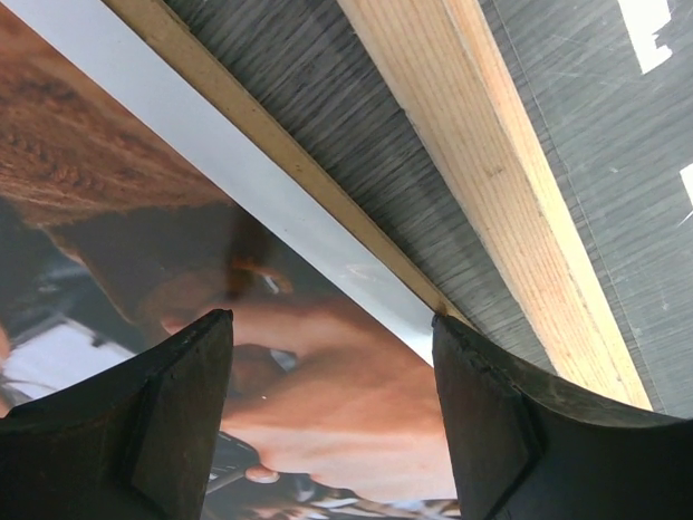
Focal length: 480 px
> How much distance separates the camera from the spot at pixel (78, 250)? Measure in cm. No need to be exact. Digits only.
14
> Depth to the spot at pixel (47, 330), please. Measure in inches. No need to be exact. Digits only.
7
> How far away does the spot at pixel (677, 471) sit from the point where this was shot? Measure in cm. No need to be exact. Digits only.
5
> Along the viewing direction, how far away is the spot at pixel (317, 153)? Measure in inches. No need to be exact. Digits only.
5
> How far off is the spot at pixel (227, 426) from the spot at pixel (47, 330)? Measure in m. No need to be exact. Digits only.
0.08
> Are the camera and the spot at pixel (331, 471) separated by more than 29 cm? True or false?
false
